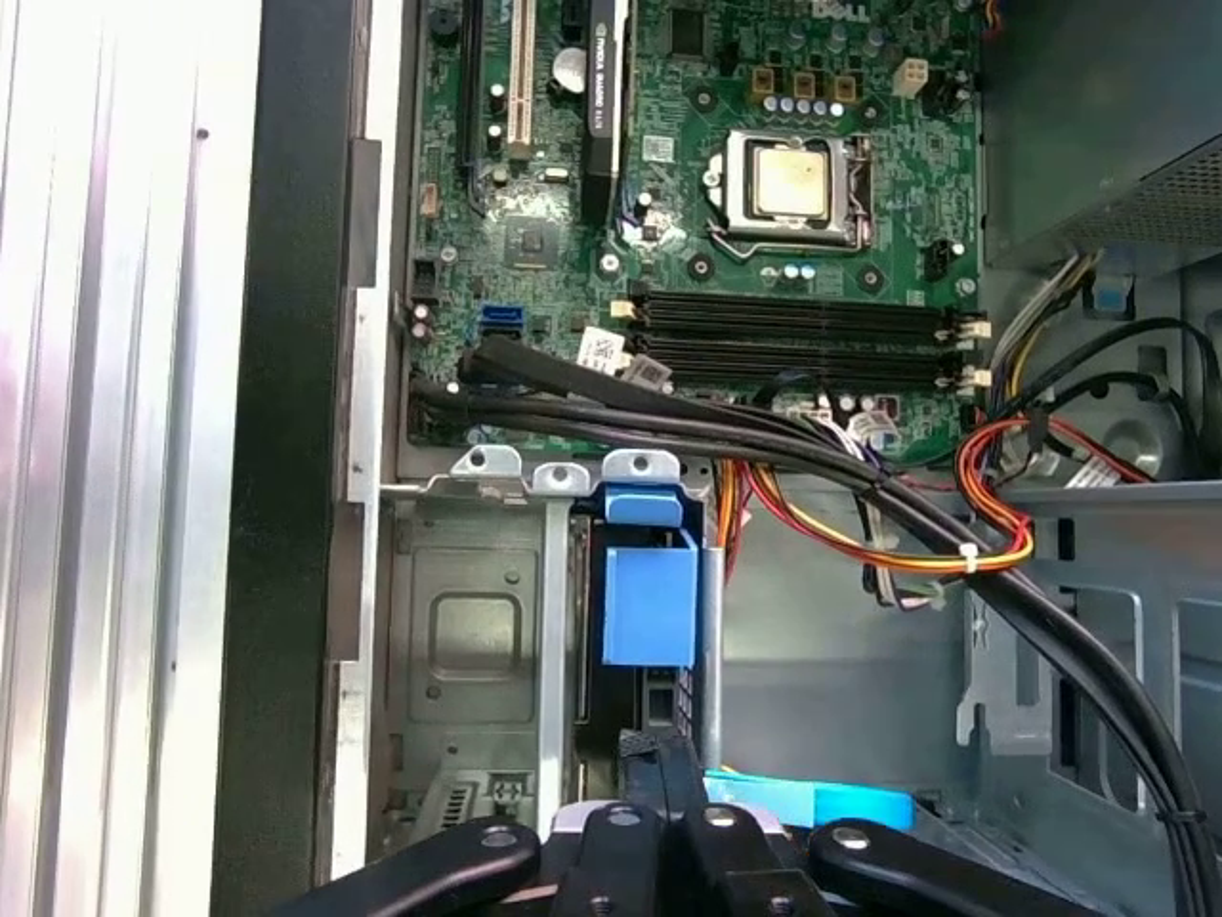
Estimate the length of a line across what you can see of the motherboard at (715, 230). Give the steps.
True span ≈ 24.5 cm
Edges: (413, 230), (976, 230)
Apparent span = 976 - 413 = 563 px
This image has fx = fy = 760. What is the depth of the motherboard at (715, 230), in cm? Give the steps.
Distance = focal length · true span / apparent span = 760 · 24.5 / 563 = 33.1 cm
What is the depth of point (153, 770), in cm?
30.2
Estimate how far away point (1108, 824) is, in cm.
24.9
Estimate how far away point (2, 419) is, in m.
0.302
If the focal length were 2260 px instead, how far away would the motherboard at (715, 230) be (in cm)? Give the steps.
Distance = focal length · true span / apparent span = 2260 · 24.5 / 563 = 98.3 cm
